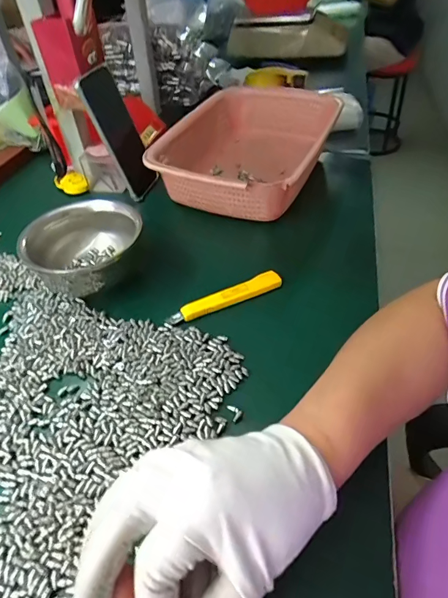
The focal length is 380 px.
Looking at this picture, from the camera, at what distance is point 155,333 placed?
380 mm

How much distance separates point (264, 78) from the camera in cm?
79.0

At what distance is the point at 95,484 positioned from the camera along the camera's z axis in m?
0.279

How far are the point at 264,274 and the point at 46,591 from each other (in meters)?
0.316

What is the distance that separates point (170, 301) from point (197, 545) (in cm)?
62.3

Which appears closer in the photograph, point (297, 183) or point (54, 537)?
point (54, 537)

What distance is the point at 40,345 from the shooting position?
37.1 centimetres

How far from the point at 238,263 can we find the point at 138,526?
556mm

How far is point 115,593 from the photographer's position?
0.181m

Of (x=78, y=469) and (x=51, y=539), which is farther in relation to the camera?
(x=78, y=469)

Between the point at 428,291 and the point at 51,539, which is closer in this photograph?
the point at 51,539

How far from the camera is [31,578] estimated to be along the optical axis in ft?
0.790

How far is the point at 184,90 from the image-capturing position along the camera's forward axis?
796mm

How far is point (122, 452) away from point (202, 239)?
450 mm

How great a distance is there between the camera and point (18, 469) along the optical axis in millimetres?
292

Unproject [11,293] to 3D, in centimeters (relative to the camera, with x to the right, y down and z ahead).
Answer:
(-24.1, -0.7, 43.4)

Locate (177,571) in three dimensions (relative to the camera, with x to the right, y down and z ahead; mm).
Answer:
(-21, 123, 173)

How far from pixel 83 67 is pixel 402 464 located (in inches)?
25.23

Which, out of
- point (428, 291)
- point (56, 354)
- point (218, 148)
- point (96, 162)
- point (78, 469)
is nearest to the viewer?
point (78, 469)

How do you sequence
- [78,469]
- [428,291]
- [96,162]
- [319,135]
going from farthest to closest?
[319,135] → [96,162] → [428,291] → [78,469]

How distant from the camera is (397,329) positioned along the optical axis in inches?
11.72

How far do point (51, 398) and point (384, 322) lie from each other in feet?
0.956

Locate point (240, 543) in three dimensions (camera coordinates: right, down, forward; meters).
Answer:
(0.008, 0.116, 0.181)
